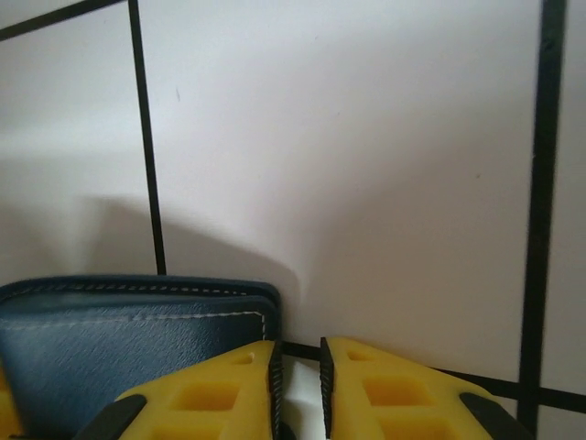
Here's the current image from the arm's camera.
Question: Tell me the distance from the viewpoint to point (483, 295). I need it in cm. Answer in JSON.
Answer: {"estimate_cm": 7.6}

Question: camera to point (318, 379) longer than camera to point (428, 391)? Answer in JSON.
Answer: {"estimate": true}

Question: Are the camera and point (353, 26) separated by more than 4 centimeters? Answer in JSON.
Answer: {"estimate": true}

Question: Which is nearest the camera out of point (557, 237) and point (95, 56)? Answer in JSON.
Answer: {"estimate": "point (557, 237)"}

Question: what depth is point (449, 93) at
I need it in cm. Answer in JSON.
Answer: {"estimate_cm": 7.2}

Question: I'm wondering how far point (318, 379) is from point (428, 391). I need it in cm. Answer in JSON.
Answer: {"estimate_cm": 3.8}

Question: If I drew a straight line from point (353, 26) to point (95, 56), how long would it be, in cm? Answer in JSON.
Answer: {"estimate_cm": 8.2}

